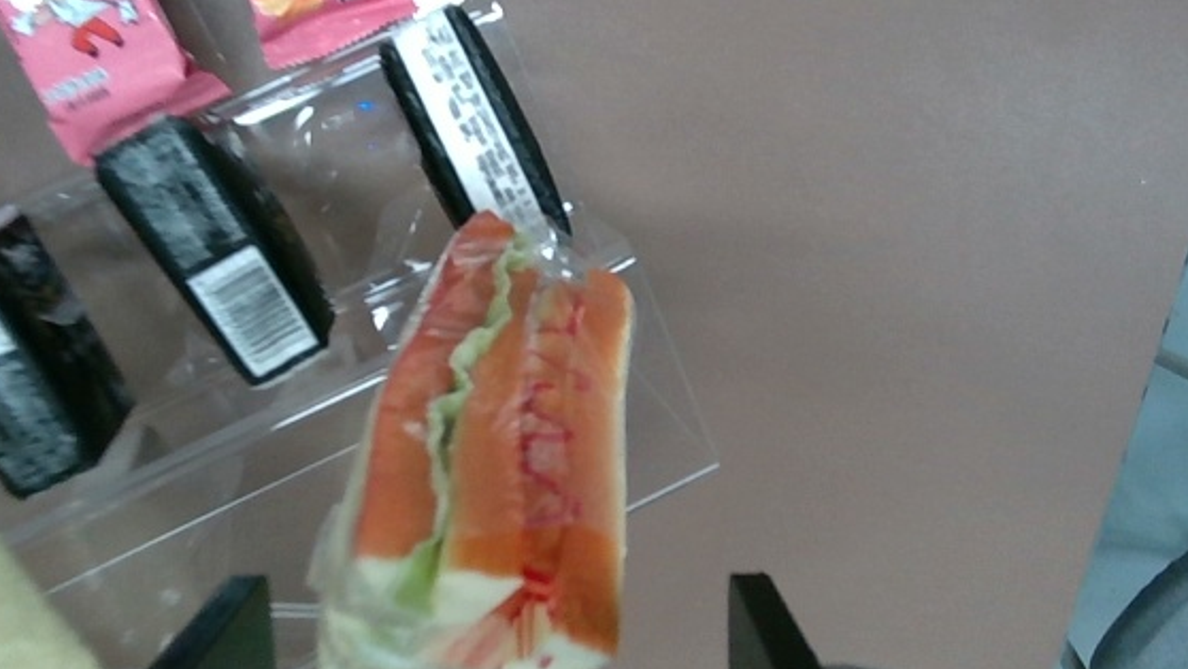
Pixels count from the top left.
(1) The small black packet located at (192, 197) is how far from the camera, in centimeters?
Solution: It's roughly 21.2 centimeters from the lens.
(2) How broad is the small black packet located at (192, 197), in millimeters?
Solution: I'd say 35 millimeters.
